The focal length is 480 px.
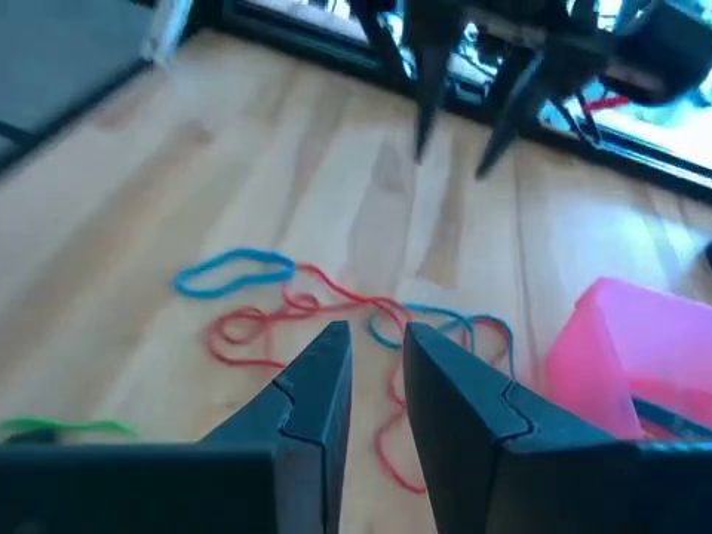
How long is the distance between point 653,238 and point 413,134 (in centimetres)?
26.0

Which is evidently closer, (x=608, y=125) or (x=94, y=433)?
(x=94, y=433)

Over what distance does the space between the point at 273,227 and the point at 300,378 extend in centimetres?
27.9

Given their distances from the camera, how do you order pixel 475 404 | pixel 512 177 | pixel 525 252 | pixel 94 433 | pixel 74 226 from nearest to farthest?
1. pixel 475 404
2. pixel 94 433
3. pixel 74 226
4. pixel 525 252
5. pixel 512 177

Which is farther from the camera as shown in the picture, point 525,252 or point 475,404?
point 525,252

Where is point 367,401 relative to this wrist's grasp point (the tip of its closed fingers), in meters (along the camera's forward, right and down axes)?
(0.163, -0.001, 0.057)

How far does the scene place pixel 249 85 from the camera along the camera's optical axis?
0.481m

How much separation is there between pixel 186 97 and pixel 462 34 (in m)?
0.291

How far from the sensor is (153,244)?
307mm

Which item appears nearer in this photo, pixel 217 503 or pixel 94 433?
pixel 217 503

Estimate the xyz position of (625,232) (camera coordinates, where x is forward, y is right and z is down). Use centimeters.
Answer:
(47.6, 26.2, -3.4)

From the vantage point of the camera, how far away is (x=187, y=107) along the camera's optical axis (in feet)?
1.394

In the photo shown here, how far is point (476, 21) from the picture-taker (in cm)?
24.8

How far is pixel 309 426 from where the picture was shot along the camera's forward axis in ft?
0.204

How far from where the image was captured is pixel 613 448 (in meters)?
0.043

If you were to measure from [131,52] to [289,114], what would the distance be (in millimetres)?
171

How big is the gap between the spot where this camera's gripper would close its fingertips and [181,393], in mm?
174

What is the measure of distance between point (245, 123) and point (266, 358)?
0.799 ft

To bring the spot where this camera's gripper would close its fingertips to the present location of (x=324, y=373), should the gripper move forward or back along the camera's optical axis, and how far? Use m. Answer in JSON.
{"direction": "back", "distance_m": 0.031}

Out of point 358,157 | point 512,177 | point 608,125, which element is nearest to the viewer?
point 358,157

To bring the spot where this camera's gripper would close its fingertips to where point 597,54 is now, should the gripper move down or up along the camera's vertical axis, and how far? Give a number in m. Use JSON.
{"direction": "up", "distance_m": 0.118}

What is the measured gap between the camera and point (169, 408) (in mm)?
238

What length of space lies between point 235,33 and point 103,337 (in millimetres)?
422

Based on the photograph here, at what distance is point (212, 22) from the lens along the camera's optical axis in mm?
540

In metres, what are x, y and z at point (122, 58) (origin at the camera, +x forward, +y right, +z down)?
(0.454, -0.225, -0.201)

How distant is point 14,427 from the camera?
213 millimetres

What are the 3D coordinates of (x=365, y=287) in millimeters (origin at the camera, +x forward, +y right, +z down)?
(332, 6, 14)
